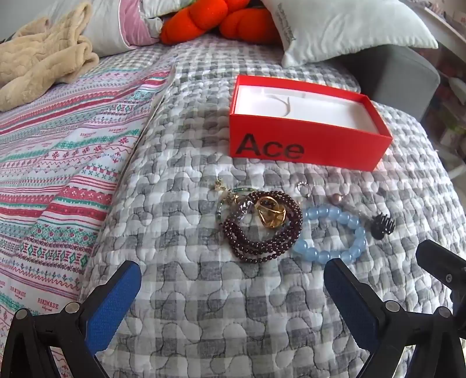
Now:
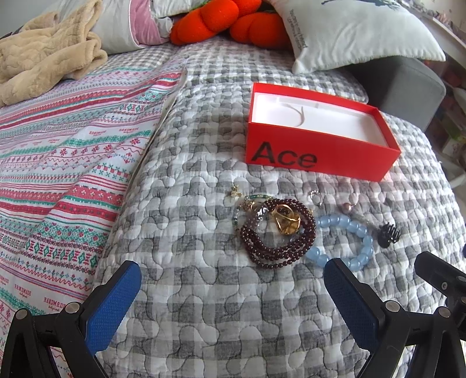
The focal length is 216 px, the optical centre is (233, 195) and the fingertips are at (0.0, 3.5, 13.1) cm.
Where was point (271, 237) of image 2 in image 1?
[256, 230]
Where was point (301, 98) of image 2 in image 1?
[287, 89]
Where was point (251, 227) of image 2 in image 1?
[234, 221]
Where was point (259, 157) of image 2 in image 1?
[244, 149]
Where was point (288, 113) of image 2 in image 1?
[273, 104]
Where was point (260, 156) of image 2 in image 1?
[244, 148]
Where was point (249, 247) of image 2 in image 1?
[231, 241]
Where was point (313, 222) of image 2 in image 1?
[299, 214]
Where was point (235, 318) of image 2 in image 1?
[218, 315]
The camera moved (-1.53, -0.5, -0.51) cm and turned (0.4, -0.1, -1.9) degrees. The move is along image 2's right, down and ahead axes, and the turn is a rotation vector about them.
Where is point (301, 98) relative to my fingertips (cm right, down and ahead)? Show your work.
Same point in image 1: (287, 89)
Lens distortion: too large to triangulate
Depth ≈ 25.4 cm
Right of the camera ≈ 8.9 cm
Down from the camera ≈ -12.8 cm
From the fingertips = (right, down, depth) - fingertips = (8.9, -12.8, 25.4) - (0.0, 3.5, 13.1) = (8.9, -16.3, 12.3) cm
Between the fingers? no
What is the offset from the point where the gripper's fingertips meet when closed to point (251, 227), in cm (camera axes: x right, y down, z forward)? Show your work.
Same point in image 1: (234, 221)
Lens distortion: small
With the camera's turn undone = (234, 221) rotated by (-0.4, 0.1, 1.9) degrees = (233, 223)
Shift in x = 233 - 251 = -18 px
Pixels from centre = 233 - 233 = 0 px
Depth = (focal length * move right - pixels from centre * move ahead) / shift = (216 * (-1.53) - 0 * (-0.51)) / (-18) = (-330.48 - 0) / (-18) = -330.48 / (-18) = 18.4 cm
Right of the camera = (x - centre x) * depth / focal length = (251 - 233) * 18.4 / 216 = 1.5 cm
Down from the camera = (y - centre y) * depth / focal length = (227 - 195) * 18.4 / 216 = 2.7 cm
From the fingertips = (right, down, depth) - fingertips = (1.5, 2.7, 18.4) - (0.0, 3.5, 13.1) = (1.5, -0.8, 5.3) cm
Between the fingers? no
